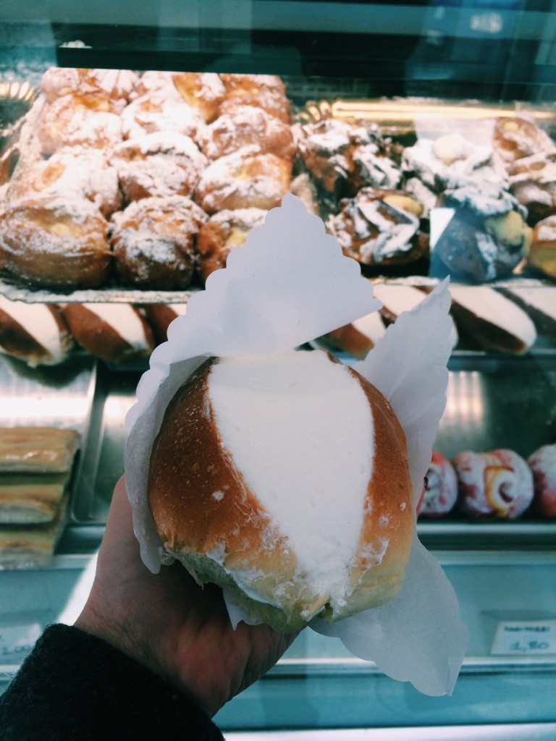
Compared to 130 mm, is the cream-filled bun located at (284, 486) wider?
no
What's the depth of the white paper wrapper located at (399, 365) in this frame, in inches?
13 in
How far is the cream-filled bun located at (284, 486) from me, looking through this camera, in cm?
26 cm
